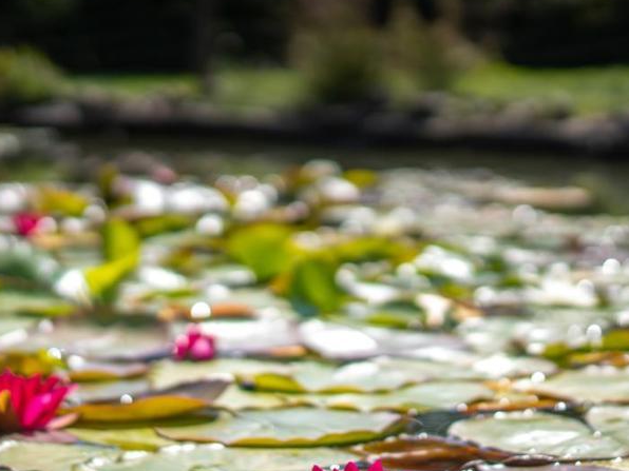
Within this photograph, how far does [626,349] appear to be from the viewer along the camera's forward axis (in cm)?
227

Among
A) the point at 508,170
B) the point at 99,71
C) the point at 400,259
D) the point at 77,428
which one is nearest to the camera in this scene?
the point at 77,428

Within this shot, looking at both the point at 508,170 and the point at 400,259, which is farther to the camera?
the point at 508,170

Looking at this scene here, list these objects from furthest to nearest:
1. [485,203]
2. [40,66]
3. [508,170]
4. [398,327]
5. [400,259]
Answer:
[40,66], [508,170], [485,203], [400,259], [398,327]

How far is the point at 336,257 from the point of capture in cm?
296

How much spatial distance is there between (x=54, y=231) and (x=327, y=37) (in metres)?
4.80

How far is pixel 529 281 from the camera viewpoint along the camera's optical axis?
114 inches

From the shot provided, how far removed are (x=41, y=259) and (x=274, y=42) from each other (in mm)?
10540

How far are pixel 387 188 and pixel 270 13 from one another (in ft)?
27.3

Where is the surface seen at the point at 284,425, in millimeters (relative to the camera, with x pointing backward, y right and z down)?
(-1856, -39, 250)

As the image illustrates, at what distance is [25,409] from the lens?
180 cm

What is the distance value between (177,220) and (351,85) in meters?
4.81

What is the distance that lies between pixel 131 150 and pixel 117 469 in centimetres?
617

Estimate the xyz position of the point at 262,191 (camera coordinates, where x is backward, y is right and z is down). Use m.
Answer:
(-5.11, -0.19, -0.16)

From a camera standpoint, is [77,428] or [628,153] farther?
[628,153]

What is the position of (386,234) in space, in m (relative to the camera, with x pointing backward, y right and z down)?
(-3.77, 0.19, 0.00)

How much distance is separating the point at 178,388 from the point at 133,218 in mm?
1846

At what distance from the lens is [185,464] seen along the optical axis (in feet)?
5.53

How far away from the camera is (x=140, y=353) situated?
2.30 m

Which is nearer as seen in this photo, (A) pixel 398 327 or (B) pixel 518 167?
(A) pixel 398 327

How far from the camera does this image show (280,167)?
6631 millimetres

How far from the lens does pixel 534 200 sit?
4.74 meters

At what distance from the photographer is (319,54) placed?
834 centimetres
